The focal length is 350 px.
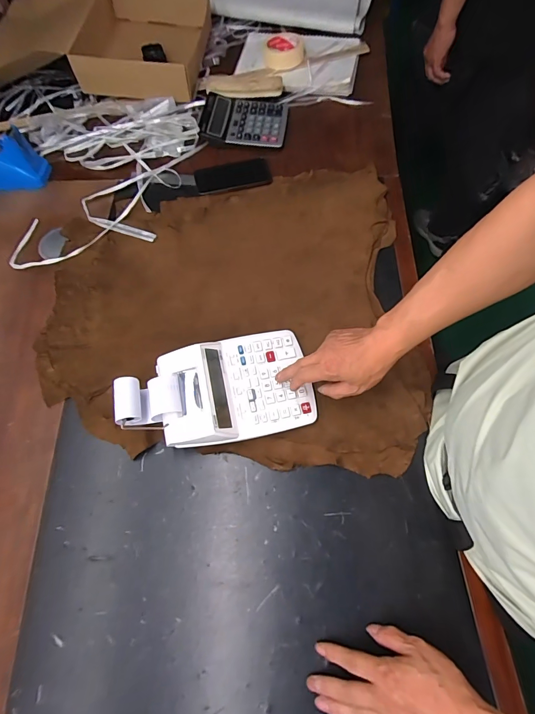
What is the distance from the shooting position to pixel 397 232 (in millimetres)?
692

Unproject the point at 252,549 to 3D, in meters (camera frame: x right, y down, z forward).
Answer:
(-0.020, 0.261, 0.480)

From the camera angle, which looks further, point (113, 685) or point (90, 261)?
point (90, 261)

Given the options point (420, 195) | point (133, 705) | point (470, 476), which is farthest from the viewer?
point (420, 195)

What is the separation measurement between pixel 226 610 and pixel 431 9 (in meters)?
1.730

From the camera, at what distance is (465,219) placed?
1651 millimetres

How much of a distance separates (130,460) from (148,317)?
242 millimetres

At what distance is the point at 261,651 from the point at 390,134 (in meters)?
0.991

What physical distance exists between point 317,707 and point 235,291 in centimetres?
58.6

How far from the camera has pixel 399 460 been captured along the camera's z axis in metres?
0.514

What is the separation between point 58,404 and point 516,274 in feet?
2.115

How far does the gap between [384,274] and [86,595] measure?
681 millimetres

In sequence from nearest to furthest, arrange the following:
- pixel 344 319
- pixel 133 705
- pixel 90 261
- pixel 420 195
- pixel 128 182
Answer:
pixel 133 705 < pixel 344 319 < pixel 90 261 < pixel 128 182 < pixel 420 195

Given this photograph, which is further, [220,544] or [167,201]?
[167,201]

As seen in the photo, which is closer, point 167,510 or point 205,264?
point 167,510

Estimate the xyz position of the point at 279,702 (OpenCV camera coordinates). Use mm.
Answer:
(14, 408, 418)

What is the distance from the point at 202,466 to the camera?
527 millimetres

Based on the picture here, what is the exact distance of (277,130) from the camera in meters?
0.813

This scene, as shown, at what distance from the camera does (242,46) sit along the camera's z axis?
3.230 ft

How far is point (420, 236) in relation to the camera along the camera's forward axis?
1733mm

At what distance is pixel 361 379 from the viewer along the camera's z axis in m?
0.446

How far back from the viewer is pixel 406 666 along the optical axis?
366mm

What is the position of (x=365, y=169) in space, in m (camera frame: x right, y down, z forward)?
(0.212, -0.404, 0.765)
